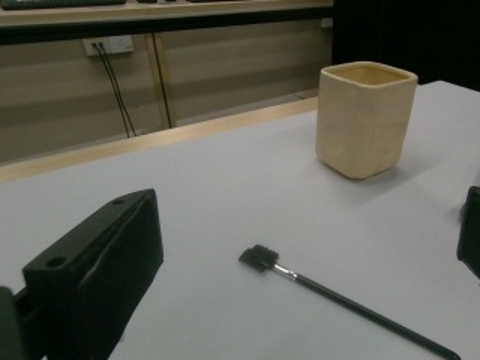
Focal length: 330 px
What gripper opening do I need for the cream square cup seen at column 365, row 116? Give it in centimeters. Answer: About 9.7cm
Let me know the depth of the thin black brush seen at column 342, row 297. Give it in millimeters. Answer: About 229mm
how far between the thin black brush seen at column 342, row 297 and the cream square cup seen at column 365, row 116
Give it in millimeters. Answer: About 171mm
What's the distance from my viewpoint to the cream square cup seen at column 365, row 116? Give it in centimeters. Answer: About 31.2cm
